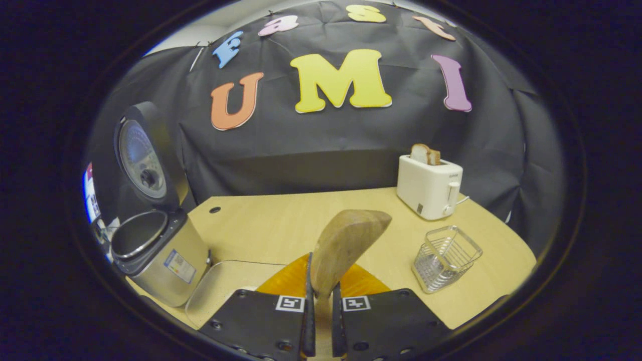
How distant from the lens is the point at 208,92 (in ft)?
1.58

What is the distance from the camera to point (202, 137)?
60.1 cm

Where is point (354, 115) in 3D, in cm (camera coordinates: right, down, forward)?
(12.6, -32.4, 51.5)

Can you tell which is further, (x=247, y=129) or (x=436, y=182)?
(x=247, y=129)

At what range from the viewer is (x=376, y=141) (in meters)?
0.54

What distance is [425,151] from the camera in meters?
0.40

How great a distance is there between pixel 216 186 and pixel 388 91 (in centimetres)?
90.2

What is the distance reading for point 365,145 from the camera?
0.56 meters

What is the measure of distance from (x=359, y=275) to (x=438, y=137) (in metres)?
0.67

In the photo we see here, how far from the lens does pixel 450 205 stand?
1.174ft

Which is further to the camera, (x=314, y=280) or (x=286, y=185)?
(x=286, y=185)

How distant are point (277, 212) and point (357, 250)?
1.586 ft

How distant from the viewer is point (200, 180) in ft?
2.29

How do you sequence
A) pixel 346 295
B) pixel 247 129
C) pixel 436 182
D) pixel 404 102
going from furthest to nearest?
pixel 247 129 > pixel 404 102 > pixel 436 182 > pixel 346 295

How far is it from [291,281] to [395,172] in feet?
2.01

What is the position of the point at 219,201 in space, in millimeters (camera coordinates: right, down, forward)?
(-460, 28, 665)

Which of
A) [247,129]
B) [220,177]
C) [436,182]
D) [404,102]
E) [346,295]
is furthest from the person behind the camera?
[220,177]

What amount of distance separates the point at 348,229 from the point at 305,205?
1.607ft

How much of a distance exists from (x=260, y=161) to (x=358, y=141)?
39.6 cm

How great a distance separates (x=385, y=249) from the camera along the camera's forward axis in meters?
0.32

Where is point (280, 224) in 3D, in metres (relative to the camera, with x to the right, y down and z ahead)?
(-0.110, 0.094, 0.460)

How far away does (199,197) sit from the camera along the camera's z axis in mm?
749

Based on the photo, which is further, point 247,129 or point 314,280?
point 247,129
